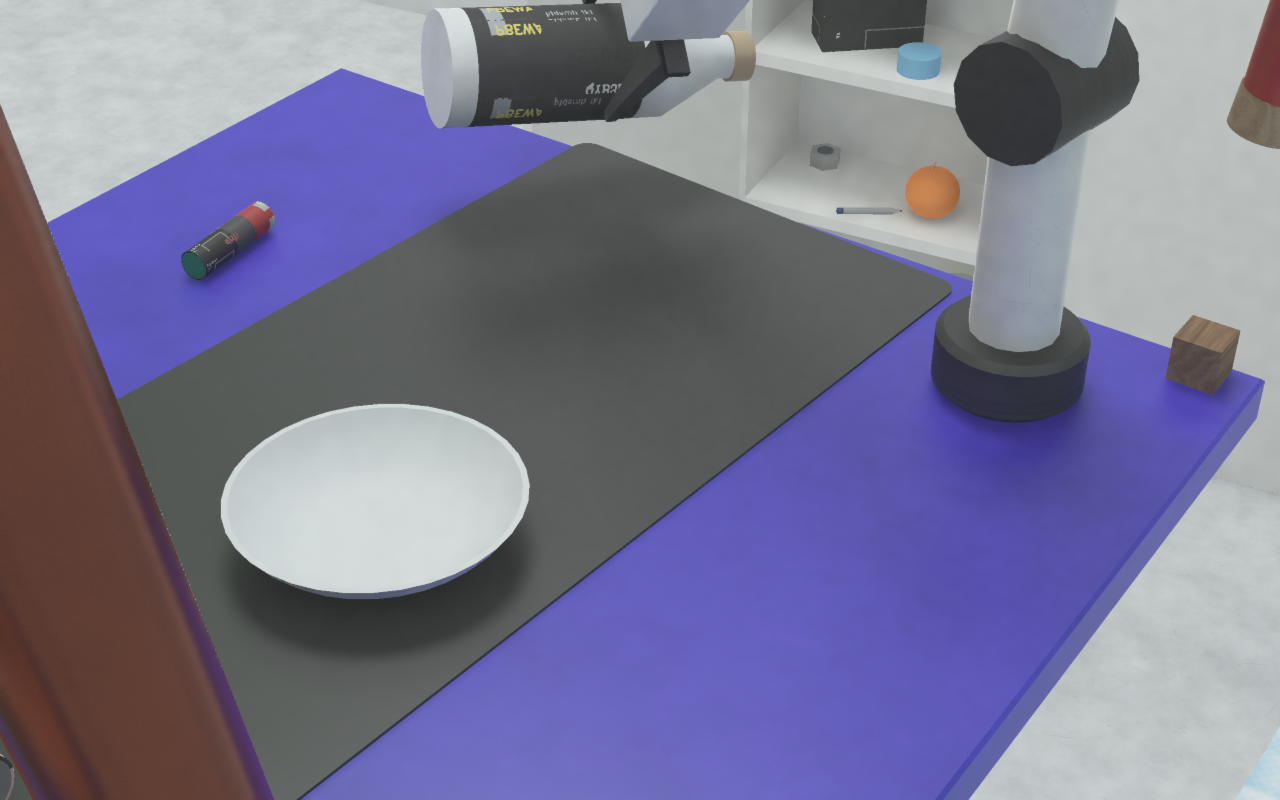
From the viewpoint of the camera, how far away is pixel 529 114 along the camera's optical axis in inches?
43.77

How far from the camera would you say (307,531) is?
35.70 inches

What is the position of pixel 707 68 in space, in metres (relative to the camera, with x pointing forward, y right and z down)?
(1.147, 0.040, -0.196)

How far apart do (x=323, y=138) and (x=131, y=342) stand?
24.8cm

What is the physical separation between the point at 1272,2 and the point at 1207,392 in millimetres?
321

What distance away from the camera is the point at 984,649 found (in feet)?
2.790

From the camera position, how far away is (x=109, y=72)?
11.284 feet

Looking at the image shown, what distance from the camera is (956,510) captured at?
36.63 inches

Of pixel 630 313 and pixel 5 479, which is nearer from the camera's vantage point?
pixel 5 479

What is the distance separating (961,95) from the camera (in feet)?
3.005

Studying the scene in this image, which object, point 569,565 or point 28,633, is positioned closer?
point 28,633

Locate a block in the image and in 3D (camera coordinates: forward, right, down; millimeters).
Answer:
(1202, 354), at (1002, 291, -24)

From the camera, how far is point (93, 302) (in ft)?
3.546

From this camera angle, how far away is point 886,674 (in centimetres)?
83.7

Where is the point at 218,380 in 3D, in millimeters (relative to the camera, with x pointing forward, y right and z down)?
(1015, -221, -10)

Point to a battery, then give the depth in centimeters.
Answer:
(227, 240), 110.6 centimeters

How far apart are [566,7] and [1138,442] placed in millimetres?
410

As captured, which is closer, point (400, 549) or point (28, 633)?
point (28, 633)

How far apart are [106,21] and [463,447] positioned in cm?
292.2
